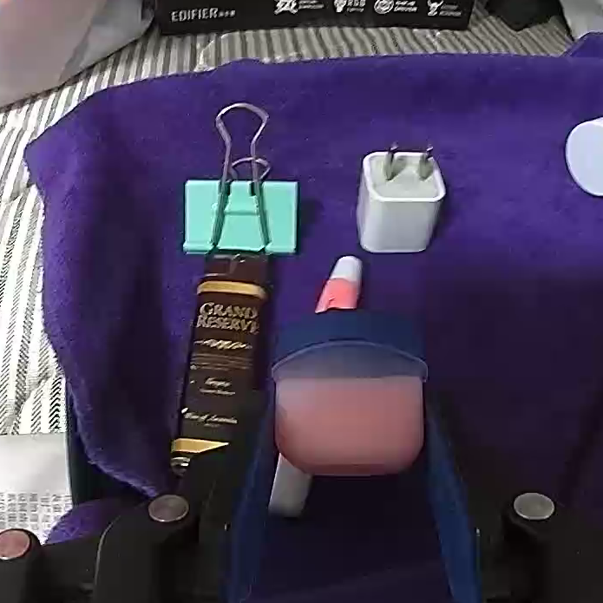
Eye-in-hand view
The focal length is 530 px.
If you ran np.flipud on the photo, which side would the white charger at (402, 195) appear on, left or right? Answer: Right.
Stitching this image onto the left end of a panorama, would the white charger sit nearer the stitch line than the far edge? Answer: Yes.
